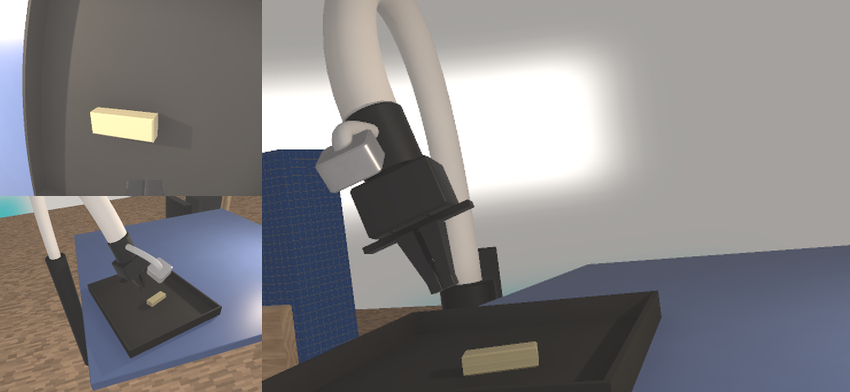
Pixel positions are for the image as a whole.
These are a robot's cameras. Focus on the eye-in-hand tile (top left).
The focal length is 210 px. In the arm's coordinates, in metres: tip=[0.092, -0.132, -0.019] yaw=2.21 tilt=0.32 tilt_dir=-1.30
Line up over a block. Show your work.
Block: pixel (124, 124)
Where the gripper would land: (168, 139)
Gap right in the image ≈ -0.036 m
Gap up in the image ≈ 0.018 m
Image right, in the arm's axes = (cos(yaw), sin(yaw)) = (cos(2.21), sin(2.21)) = (-0.597, 0.803)
Image up, in the arm's axes = (-sin(yaw), cos(yaw)) = (-0.803, -0.597)
Move = gap right × image right + gap up × image up = -0.036 × (-0.597, 0.803) + 0.018 × (-0.803, -0.597) = (0.007, -0.040) m
Target = tip + move = (0.092, -0.132) + (0.007, -0.040) = (0.099, -0.172) m
Length of the move = √(0.007² + (-0.040)²) = 0.041 m
Lined up before moving (within 0.02 m)? 0.041 ≥ 0.02, so no
